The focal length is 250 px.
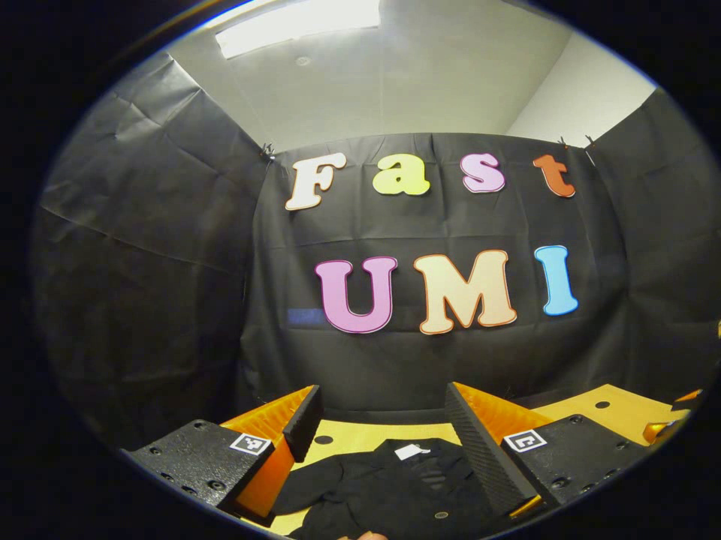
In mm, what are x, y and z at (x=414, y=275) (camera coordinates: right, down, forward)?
(178, 21, 777)

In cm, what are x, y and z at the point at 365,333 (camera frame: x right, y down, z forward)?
(1.4, 24.5, 78.3)

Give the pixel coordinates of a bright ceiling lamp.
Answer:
[298, 16]

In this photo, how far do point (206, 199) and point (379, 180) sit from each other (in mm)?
676

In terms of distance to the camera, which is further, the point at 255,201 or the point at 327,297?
the point at 255,201

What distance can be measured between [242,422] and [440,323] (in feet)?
2.36

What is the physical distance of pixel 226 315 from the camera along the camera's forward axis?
78.9 centimetres

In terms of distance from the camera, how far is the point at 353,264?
2.785 feet

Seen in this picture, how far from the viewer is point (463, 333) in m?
0.69

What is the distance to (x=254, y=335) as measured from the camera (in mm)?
889

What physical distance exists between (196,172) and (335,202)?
0.58 meters

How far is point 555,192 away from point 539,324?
59.7 centimetres

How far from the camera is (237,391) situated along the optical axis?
74.0 cm

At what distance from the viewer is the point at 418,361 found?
2.350ft

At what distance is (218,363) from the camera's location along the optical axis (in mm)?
681

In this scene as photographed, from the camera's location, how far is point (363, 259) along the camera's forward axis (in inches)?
33.16

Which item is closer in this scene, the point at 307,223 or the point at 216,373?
the point at 216,373
